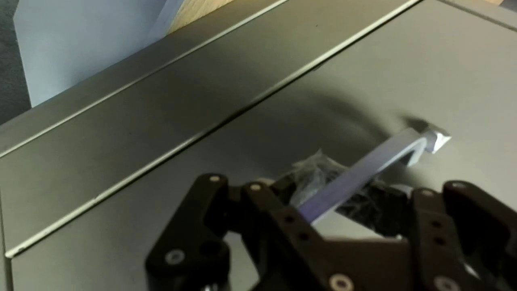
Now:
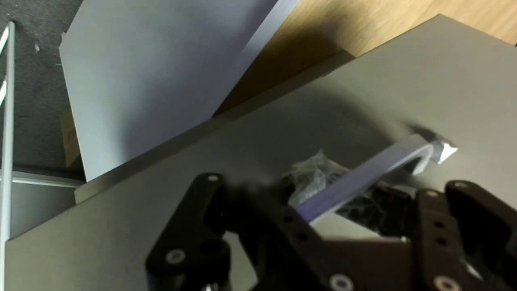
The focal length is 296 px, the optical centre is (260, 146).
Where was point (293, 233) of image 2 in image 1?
on the gripper
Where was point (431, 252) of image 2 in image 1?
on the gripper
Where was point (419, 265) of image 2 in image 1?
on the gripper
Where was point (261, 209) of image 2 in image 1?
on the gripper
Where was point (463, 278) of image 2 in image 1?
on the gripper
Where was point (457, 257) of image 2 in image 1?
on the gripper
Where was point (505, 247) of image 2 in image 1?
on the gripper
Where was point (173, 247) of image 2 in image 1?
on the gripper
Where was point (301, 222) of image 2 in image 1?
on the gripper
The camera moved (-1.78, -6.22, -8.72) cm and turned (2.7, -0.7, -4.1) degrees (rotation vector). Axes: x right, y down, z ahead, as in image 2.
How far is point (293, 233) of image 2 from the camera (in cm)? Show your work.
Match in image 1: it moves with the camera, so can't triangulate
Depth by eye ≈ 8.9 cm
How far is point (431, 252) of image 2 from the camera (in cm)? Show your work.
Match in image 1: it moves with the camera, so can't triangulate
Depth by eye ≈ 8.1 cm
